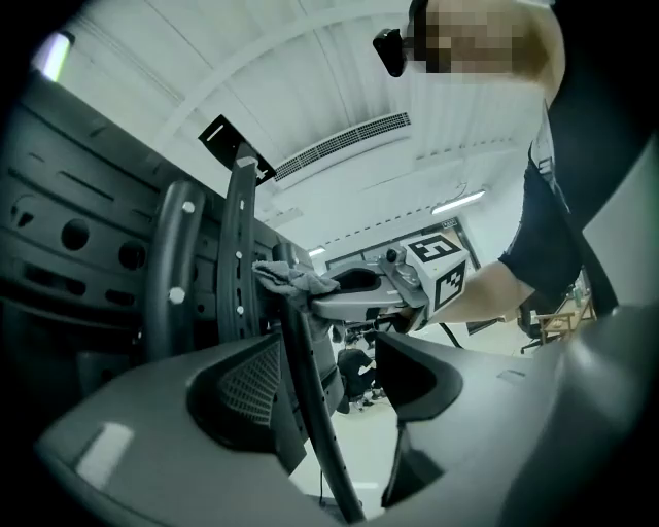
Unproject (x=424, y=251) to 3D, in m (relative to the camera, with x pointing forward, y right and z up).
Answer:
(0.174, 0.117, 0.011)

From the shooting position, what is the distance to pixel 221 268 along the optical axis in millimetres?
203

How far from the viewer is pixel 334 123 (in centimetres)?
120.4

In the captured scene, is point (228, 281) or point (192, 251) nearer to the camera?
point (192, 251)

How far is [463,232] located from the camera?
2.986 m

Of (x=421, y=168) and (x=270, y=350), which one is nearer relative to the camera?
(x=270, y=350)

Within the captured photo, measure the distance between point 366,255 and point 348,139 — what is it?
121.09 inches

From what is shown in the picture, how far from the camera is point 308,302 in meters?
0.171

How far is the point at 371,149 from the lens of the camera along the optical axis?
1.283m

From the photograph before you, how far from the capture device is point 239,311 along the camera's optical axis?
205mm

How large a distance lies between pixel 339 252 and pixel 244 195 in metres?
3.721

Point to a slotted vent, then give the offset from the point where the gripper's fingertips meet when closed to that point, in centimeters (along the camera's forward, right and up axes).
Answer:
(345, 143), offset (106.6, 13.5, 108.6)

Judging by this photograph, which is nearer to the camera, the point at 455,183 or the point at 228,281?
the point at 228,281

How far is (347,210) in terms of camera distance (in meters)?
2.705

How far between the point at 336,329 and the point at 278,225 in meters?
2.414

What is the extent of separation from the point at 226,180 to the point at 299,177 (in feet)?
2.880

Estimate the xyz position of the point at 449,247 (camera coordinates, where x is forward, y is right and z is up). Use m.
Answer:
(0.161, 0.146, 0.016)

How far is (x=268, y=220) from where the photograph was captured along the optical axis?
7.933 feet
